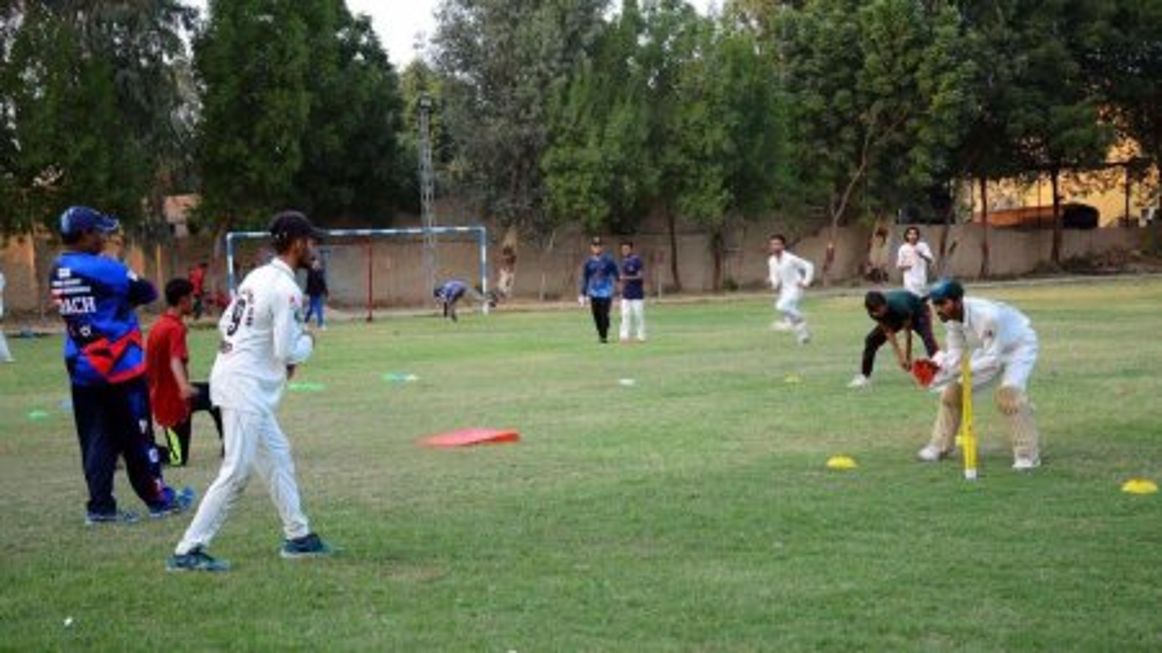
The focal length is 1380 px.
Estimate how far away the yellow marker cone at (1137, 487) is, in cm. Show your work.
Opposite edges: (1120, 487), (1158, 487)
Actual size ≈ 24.6 cm
Size in the image = 1158 − 1120 = 38 px
Distance = focal length × actual size / size in the image = 1380 × 24.6 / 38 = 893.4 cm
